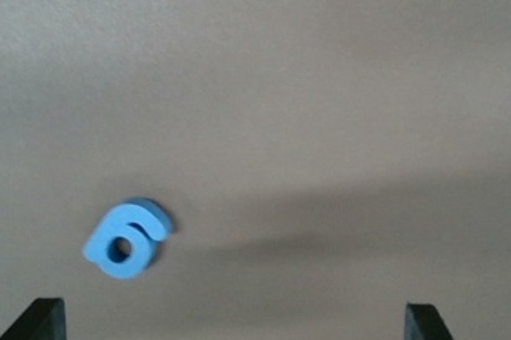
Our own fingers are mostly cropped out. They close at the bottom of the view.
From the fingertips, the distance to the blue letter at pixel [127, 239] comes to eighty-three millimetres.
